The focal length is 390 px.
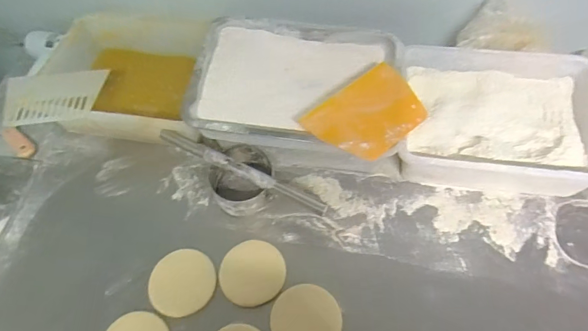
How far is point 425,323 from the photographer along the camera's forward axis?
1.918 ft

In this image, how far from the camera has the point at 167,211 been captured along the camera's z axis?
2.243ft

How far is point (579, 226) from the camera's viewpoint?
641mm

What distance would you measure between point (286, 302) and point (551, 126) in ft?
1.795

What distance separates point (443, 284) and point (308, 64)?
445mm

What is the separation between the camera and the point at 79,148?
77.1cm

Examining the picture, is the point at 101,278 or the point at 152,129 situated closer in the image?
the point at 101,278

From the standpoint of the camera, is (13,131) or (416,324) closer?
(416,324)

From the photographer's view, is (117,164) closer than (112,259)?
No

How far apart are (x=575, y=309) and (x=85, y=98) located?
2.881 ft

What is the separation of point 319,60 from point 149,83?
1.232 feet

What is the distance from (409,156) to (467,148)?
0.150 metres

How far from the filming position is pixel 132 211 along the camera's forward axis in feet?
2.244

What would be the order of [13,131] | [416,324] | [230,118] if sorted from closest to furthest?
[416,324] < [230,118] < [13,131]

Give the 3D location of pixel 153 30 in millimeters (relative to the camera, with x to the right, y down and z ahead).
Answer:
(-329, -316, 915)

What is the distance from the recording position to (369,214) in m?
0.667

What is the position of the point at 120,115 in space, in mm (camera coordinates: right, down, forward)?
(-313, -90, 702)

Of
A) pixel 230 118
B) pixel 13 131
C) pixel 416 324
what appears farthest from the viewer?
pixel 13 131

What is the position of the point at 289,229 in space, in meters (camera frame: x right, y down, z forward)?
(-0.008, 0.107, 0.655)

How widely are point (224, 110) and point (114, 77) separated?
323mm

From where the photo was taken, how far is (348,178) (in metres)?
0.706

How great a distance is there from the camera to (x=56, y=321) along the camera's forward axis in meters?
0.585

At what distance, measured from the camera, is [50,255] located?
0.646 m
